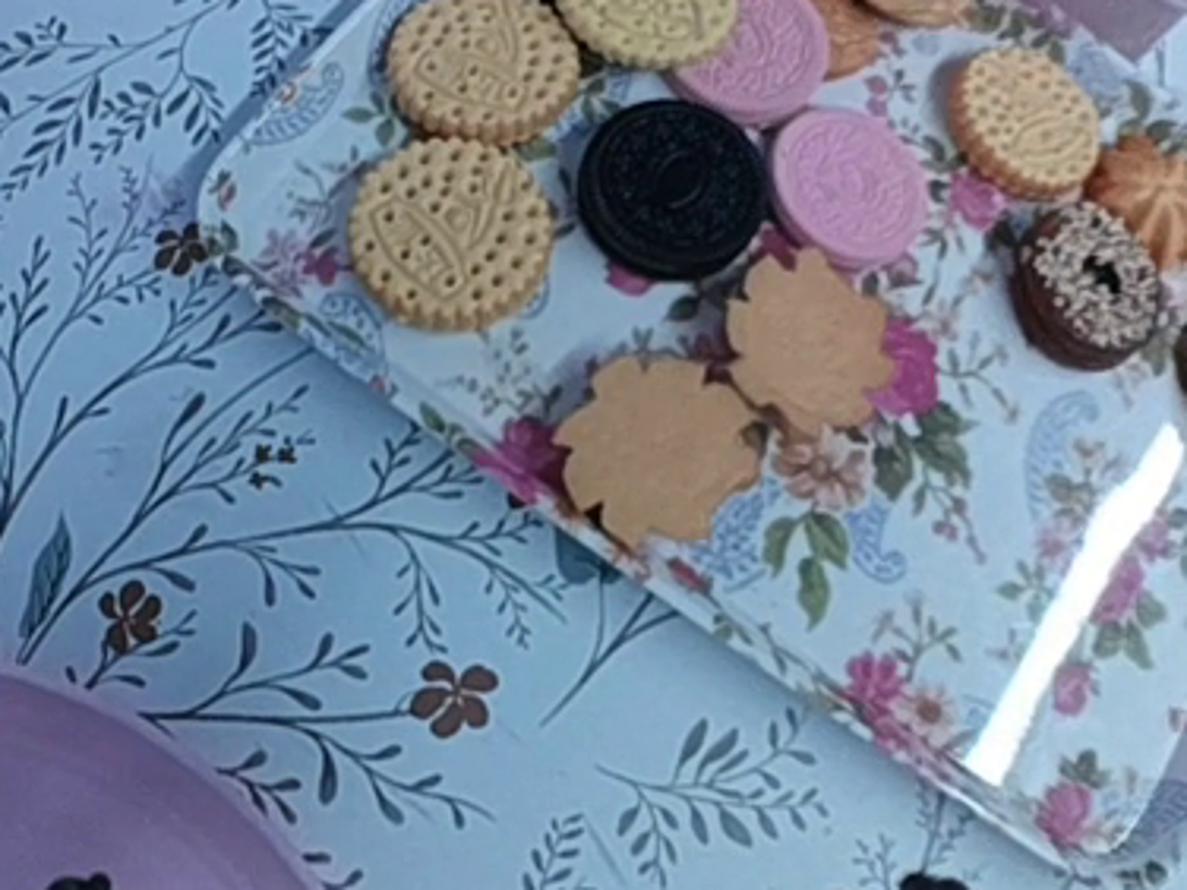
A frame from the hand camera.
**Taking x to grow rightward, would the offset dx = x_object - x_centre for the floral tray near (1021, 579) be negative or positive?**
positive

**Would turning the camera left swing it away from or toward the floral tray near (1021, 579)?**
away from

